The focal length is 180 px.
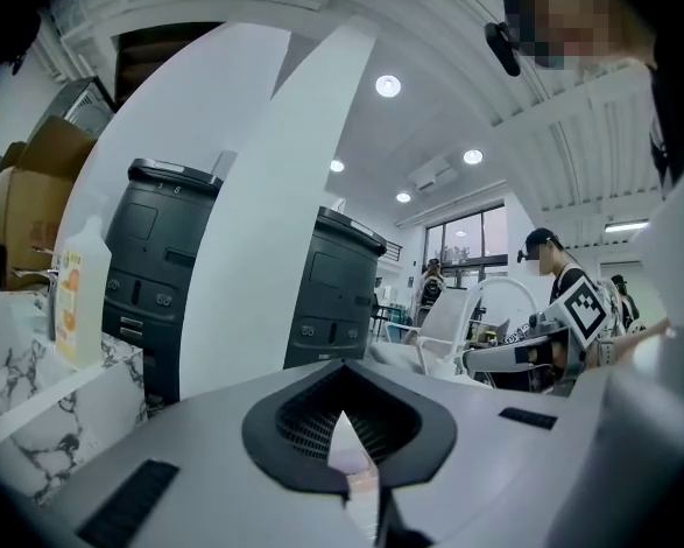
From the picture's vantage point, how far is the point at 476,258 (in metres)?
4.955

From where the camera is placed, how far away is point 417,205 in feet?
20.175

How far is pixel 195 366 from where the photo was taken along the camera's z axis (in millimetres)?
261

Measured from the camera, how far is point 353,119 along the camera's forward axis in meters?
3.551

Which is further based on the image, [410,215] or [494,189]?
[410,215]

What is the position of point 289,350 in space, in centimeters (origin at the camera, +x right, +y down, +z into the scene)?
(-19.7, 28.9, 62.1)

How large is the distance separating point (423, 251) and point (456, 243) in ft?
4.371

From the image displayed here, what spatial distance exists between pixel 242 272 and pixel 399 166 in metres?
5.818

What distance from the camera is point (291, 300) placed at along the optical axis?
1.139ft

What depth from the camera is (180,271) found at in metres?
0.506

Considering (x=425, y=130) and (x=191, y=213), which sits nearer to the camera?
(x=191, y=213)

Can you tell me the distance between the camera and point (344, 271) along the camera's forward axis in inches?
30.23

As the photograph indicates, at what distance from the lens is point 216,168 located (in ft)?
4.649

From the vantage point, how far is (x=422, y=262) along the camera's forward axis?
6.626m

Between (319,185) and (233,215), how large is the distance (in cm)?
19.7

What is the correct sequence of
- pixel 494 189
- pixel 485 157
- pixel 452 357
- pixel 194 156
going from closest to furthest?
pixel 452 357
pixel 194 156
pixel 485 157
pixel 494 189

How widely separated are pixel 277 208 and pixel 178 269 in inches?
19.82

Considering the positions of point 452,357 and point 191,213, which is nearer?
point 452,357

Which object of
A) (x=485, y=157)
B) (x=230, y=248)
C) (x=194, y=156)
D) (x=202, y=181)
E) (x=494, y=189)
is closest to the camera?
(x=230, y=248)

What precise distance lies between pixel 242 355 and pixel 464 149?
19.463ft

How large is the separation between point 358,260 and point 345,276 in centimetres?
10.8

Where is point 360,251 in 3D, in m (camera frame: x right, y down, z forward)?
(0.088, -0.108, 0.826)

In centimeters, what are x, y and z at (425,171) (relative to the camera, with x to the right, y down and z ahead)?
(257.6, -312.6, 466.3)
